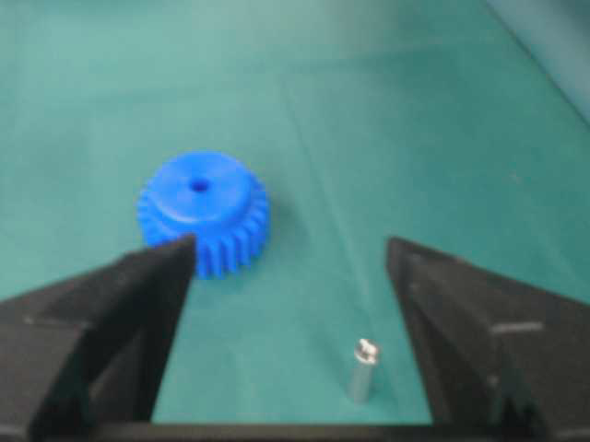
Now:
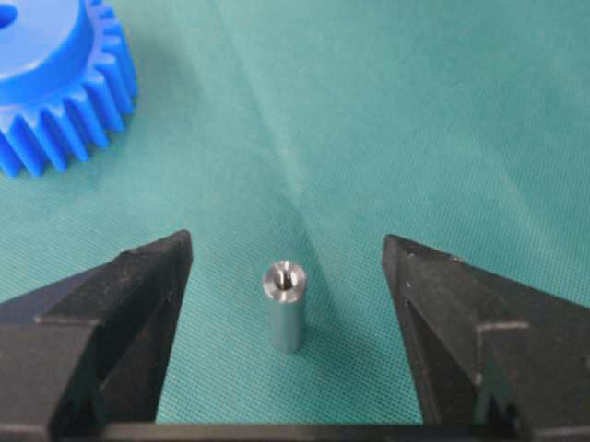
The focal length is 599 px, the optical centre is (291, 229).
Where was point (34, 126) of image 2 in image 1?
[213, 250]
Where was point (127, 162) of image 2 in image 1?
[259, 276]
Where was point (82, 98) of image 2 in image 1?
[241, 235]
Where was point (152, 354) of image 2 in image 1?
on the gripper
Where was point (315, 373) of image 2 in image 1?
[376, 417]
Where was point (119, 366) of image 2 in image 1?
on the gripper
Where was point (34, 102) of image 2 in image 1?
[214, 236]
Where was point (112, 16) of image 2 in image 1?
[258, 185]
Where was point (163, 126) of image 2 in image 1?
[282, 255]
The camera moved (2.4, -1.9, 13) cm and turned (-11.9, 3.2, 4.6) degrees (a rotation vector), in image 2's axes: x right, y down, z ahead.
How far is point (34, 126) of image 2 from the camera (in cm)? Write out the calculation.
In image 1: (213, 250)
Lens distortion: small
With the camera's turn undone = (213, 250) rotated by (11.9, -3.2, -4.6) degrees = (174, 132)
Shift in x = 174 - 34 = 140 px
Pixels from centre = 174 - 291 = -117 px
Depth = (focal length × move right - pixels from centre × move ahead) / shift = (599 × 2.4 - (-117) × 13) / 140 = (1437.6 - (-1521)) / 140 = 2958.6 / 140 = 21.1 cm
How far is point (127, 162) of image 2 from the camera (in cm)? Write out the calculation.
In image 1: (259, 276)
Lens distortion: small
With the camera's turn undone = (259, 276) rotated by (11.9, -3.2, -4.6) degrees = (224, 155)
Shift in x = 224 - 127 = 97 px
Pixels from centre = 224 - 291 = -67 px
Depth = (focal length × move right - pixels from centre × move ahead) / shift = (599 × 2.4 - (-67) × 13) / 97 = (1437.6 - (-871)) / 97 = 2308.6 / 97 = 23.8 cm
